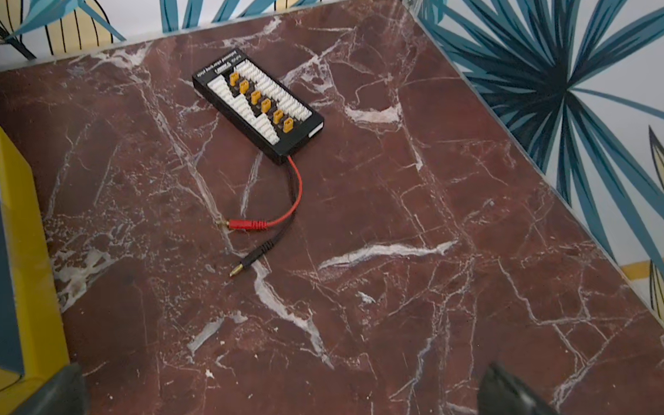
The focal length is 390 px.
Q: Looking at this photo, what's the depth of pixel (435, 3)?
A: 577 mm.
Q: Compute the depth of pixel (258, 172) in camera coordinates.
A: 392 mm.
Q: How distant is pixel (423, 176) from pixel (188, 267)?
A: 245 mm.
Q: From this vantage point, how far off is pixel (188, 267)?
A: 339 mm.
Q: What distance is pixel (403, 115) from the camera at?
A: 454 mm.
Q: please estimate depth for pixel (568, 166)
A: 473 mm.
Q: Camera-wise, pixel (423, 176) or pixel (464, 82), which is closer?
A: Pixel (423, 176).
